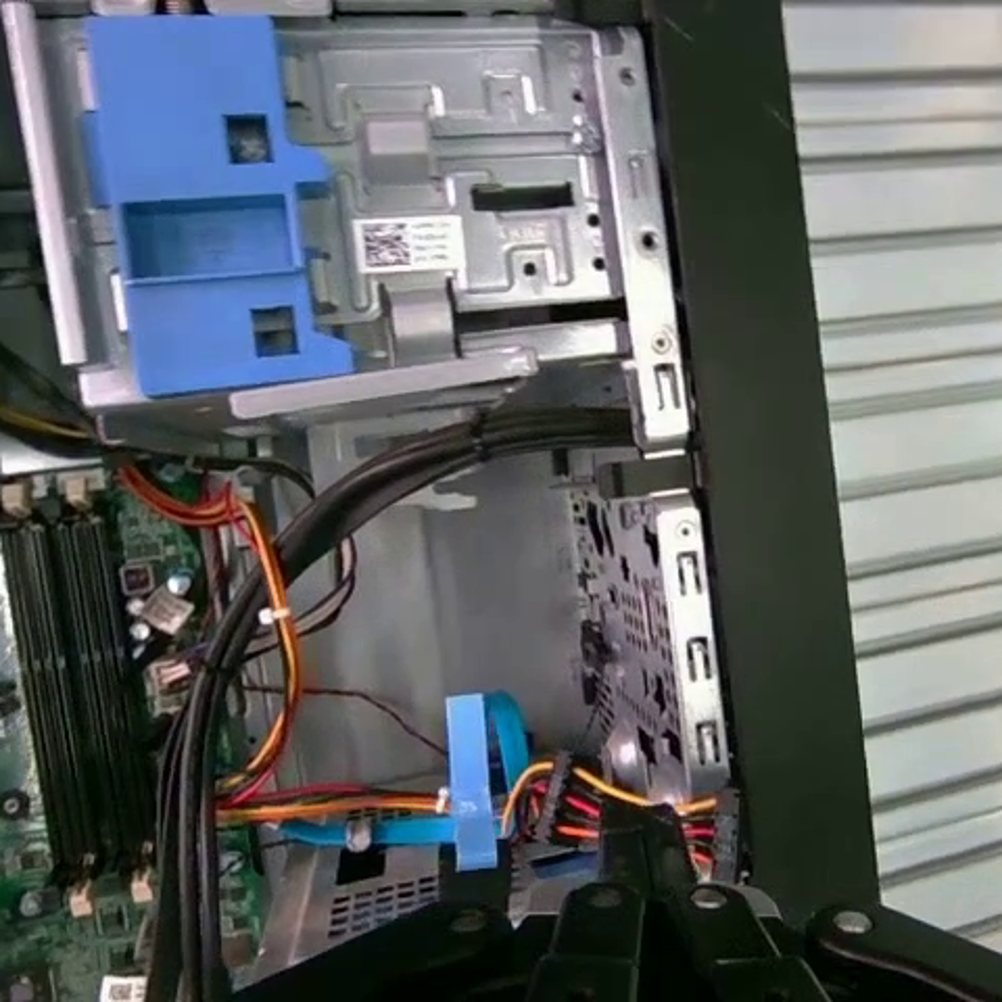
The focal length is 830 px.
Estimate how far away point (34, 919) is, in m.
0.310
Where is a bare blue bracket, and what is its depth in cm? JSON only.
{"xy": [201, 209], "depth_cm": 18.2}
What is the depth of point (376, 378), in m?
0.163
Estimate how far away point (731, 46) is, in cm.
20.3
